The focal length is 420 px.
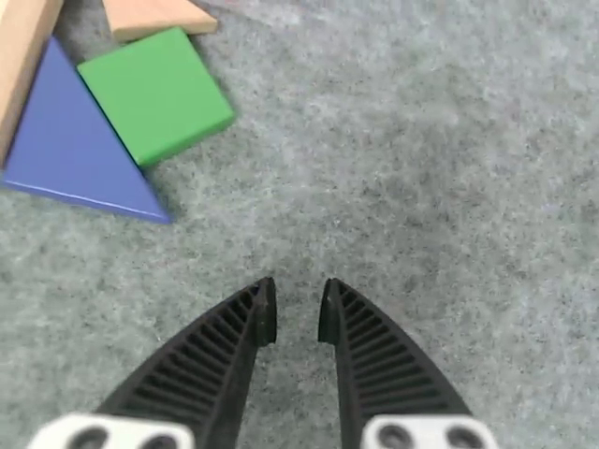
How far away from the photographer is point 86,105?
5.12 inches

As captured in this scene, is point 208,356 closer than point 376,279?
Yes

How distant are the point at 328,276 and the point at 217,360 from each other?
0.205ft

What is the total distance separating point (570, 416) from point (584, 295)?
4.9 cm

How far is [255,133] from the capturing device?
150 mm

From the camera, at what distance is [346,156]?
157 millimetres

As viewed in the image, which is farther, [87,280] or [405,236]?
[405,236]

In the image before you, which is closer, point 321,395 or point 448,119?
point 321,395

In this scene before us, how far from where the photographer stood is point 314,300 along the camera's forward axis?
0.148 metres

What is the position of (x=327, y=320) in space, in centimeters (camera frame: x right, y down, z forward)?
(0.5, 2.7, 12.1)

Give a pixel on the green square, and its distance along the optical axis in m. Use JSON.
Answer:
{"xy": [154, 94], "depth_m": 0.135}

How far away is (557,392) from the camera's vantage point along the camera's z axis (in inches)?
6.55

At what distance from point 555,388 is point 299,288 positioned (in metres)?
0.110

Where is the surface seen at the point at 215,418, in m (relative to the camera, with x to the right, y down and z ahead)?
(-0.017, 0.036, 0.078)

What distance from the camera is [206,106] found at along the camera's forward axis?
5.44 inches

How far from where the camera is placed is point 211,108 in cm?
13.8

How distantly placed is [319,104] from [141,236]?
0.078m

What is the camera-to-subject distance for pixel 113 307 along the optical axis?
133 millimetres
